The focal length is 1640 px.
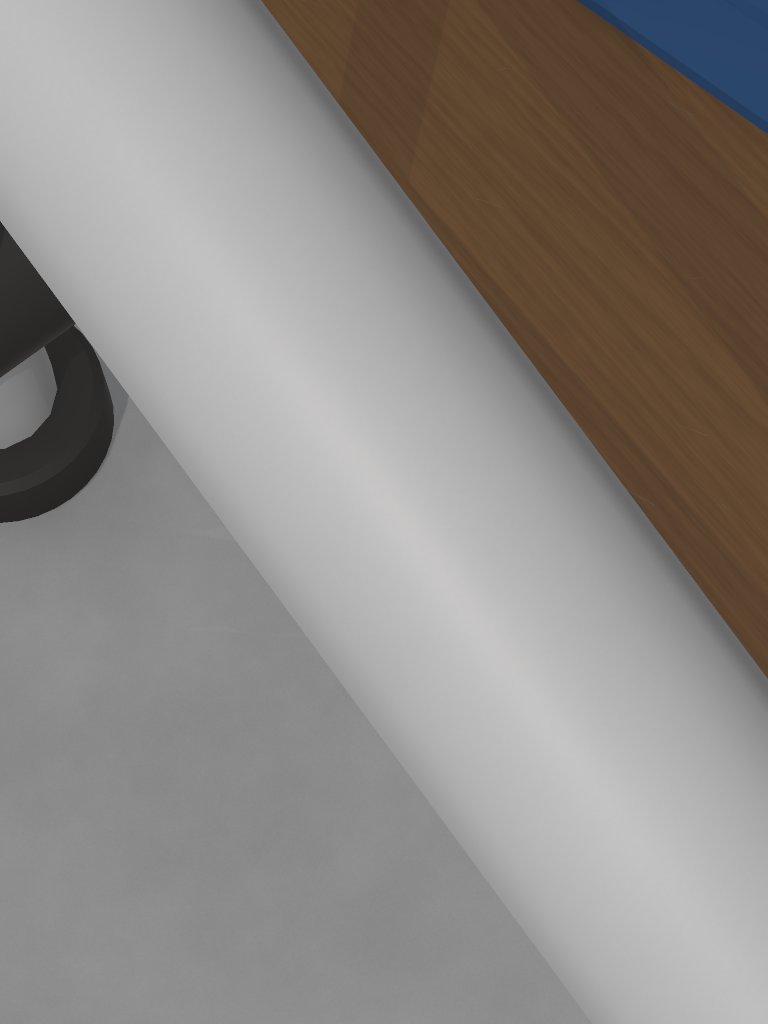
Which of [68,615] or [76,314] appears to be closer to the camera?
[76,314]

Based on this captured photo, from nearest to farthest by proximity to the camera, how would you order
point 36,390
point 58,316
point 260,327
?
1. point 260,327
2. point 58,316
3. point 36,390

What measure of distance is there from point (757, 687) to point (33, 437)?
19.27 inches

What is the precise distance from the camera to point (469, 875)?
0.652 m

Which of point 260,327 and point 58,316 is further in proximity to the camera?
point 58,316

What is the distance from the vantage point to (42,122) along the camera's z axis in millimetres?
242

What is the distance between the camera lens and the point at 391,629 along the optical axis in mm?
242

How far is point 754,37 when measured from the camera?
1788 millimetres

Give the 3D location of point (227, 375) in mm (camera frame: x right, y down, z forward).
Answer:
(-23, -20, 241)

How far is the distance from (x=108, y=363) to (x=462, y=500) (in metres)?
0.062

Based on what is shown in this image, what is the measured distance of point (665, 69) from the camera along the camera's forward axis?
70.49 inches

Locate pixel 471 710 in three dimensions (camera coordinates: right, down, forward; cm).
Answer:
(1.3, 2.9, 23.9)

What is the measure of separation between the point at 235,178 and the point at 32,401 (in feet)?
1.488

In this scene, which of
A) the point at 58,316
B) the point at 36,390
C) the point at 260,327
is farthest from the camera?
the point at 36,390

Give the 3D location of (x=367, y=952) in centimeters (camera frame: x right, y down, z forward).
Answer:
(-0.6, 17.2, 64.1)

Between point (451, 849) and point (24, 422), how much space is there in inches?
9.72

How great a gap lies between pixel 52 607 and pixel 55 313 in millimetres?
140

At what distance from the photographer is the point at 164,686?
26.95 inches

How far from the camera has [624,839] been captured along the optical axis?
23.7 centimetres

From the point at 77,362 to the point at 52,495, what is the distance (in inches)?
2.29

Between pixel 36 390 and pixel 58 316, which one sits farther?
pixel 36 390

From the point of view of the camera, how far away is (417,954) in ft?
2.100

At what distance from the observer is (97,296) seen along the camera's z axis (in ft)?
0.813
